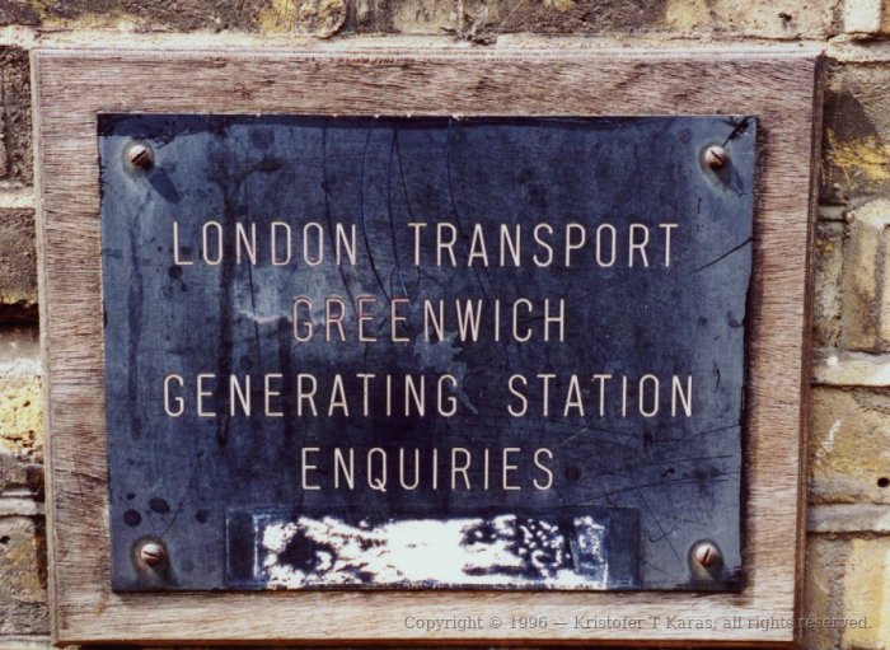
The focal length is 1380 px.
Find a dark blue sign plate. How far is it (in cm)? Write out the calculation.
Pixel: (425, 354)
Edges: (109, 354), (740, 349)
Apparent size = sqrt((740 - 109)^2 + (354 - 349)^2) = 631 px
Physical size: about 30.3 cm
Distance from the camera = focal length * physical size / apparent size = 1380 * 30.3 / 631 = 66.3 cm
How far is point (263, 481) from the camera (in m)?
0.665
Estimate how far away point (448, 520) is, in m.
0.668
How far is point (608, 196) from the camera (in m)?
0.657
